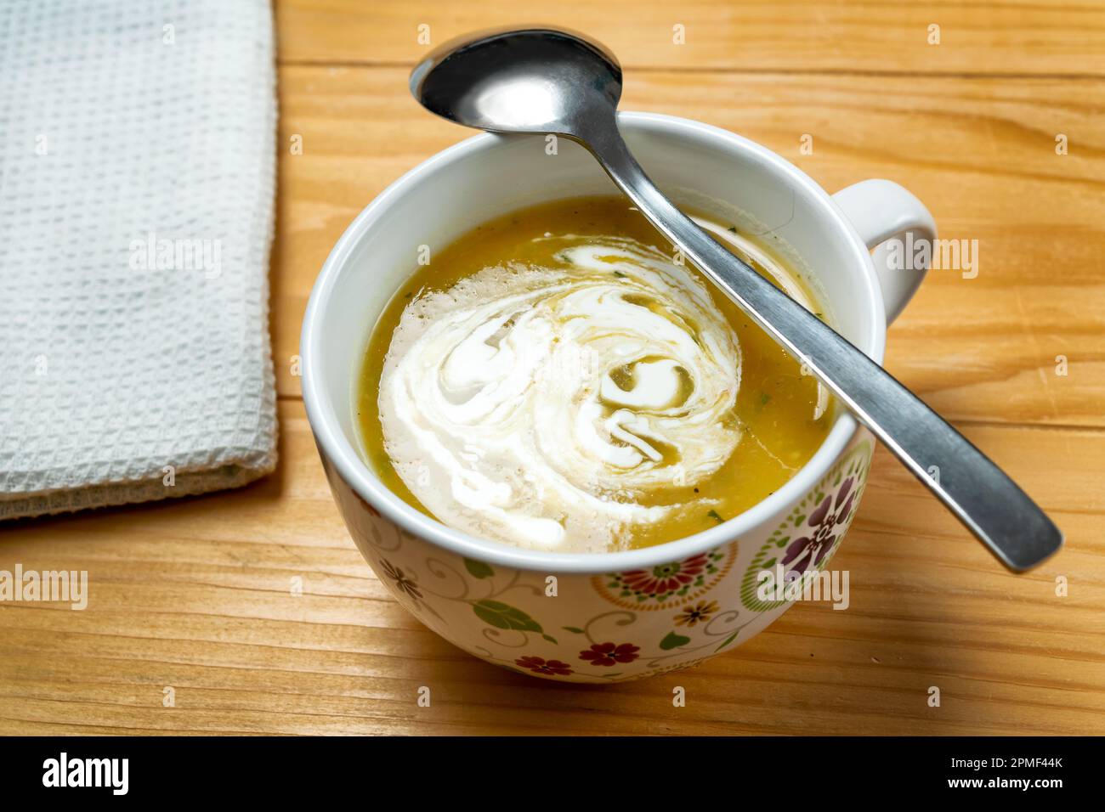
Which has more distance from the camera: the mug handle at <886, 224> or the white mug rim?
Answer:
I'd go with the mug handle.
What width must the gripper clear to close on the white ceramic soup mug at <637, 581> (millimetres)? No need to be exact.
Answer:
115 mm wide.
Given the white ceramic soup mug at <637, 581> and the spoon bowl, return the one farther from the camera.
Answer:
The farther one is the spoon bowl.
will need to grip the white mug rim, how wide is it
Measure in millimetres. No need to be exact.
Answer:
My estimate is 110 mm.
